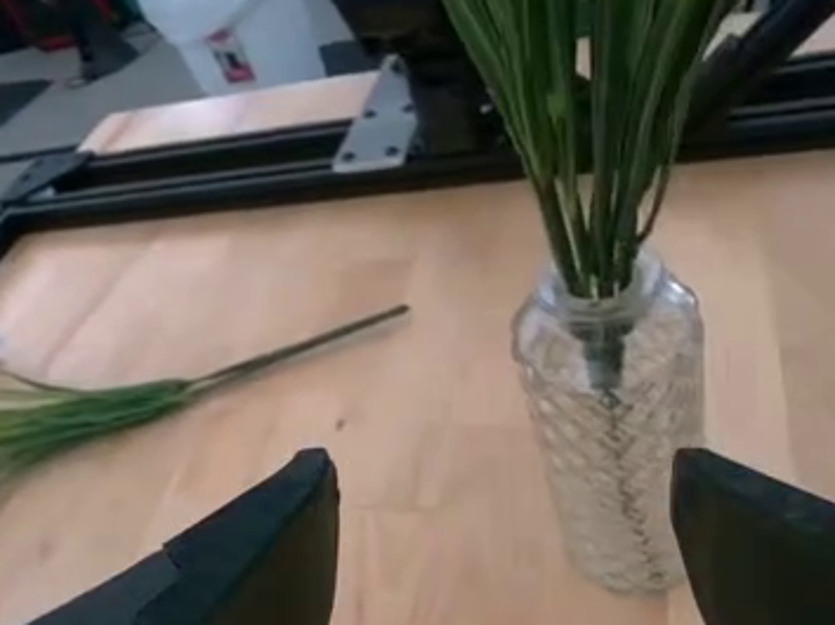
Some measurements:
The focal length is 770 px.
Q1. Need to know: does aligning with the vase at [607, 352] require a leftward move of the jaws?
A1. No.

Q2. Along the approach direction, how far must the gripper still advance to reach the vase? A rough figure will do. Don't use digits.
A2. Nine centimetres.

